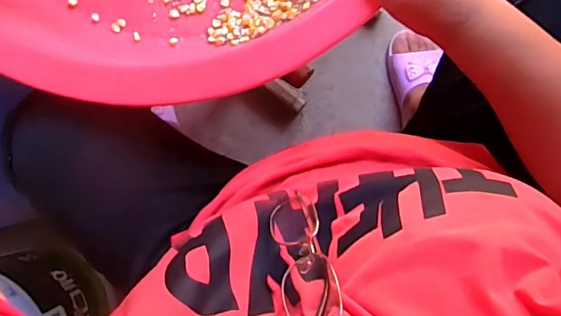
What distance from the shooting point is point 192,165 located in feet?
1.658

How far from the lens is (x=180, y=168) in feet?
1.610

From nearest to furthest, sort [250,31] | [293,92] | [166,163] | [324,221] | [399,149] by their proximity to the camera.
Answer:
1. [324,221]
2. [399,149]
3. [166,163]
4. [250,31]
5. [293,92]

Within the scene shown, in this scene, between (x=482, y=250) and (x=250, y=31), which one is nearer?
(x=482, y=250)

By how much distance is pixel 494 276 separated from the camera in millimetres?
248

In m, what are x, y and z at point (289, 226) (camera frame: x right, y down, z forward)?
(0.007, 0.054, 0.367)

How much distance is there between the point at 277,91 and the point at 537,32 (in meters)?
0.526

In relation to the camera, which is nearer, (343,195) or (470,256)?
(470,256)

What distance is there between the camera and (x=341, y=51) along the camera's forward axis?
88.1 cm

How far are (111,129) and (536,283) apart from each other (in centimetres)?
35.7

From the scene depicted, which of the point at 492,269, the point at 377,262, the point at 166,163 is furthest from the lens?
the point at 166,163

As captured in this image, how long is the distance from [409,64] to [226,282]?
2.075 ft

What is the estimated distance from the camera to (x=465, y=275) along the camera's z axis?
250 millimetres

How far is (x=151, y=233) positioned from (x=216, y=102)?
1.625ft

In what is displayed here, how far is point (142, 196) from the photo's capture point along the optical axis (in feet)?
1.461

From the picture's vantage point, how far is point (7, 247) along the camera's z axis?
90.3cm

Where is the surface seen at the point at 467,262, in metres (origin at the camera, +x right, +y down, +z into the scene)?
(0.099, 0.055, 0.252)

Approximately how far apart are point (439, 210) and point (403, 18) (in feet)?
0.586

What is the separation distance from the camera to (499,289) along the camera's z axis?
0.246 m

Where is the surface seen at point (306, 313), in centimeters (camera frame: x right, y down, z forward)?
(1.6, 9.5, 28.6)

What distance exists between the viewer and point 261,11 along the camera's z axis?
1.771 ft

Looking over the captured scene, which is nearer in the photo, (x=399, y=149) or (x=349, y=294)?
(x=349, y=294)

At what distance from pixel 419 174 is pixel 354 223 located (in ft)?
0.193
